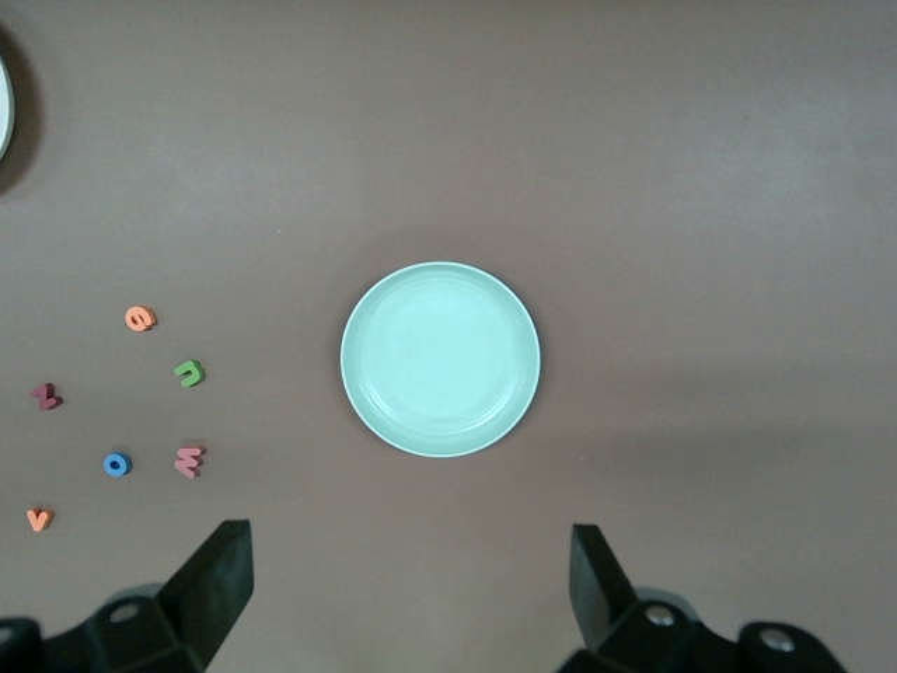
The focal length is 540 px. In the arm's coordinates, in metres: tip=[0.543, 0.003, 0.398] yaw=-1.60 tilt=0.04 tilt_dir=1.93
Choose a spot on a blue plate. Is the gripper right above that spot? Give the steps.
Blue plate: at (440, 342)
Spot straight below the gripper: (451, 346)
Error right in the picture: about -0.010 m
Error up in the picture: about 0.004 m
Picture right, in the arm's axes = (cos(yaw), sin(yaw)) = (cos(-1.60), sin(-1.60)) = (-0.029, -1.000)
Picture up, in the arm's axes = (-sin(yaw), cos(yaw)) = (1.000, -0.029)
Move = error right * picture right + error up * picture up = -0.010 * (-0.029, -1.000) + 0.004 * (1.000, -0.029) = (0.004, 0.010) m
Target = tip + move = (0.543, 0.003) + (0.004, 0.010) = (0.547, 0.013) m
Distance to move = sqrt(0.004^2 + 0.010^2) = 0.011 m
Lined up (within 0.02 m)? 0.011 < 0.02, so yes
